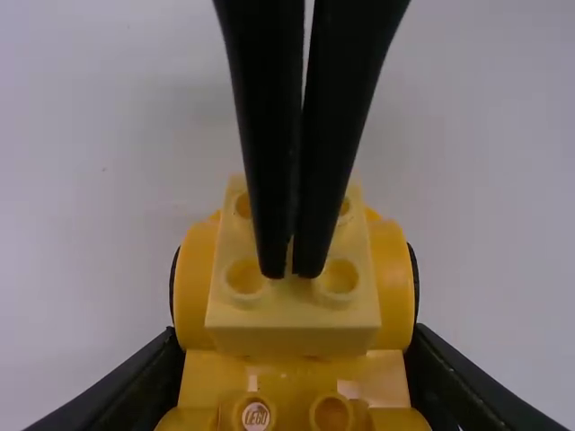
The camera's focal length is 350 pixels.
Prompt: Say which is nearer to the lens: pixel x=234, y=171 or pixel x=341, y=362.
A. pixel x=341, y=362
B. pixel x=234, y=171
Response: A

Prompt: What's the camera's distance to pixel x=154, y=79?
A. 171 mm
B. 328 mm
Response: A

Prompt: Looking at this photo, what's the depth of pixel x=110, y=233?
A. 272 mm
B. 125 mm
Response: B

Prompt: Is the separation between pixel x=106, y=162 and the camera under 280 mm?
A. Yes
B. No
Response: A

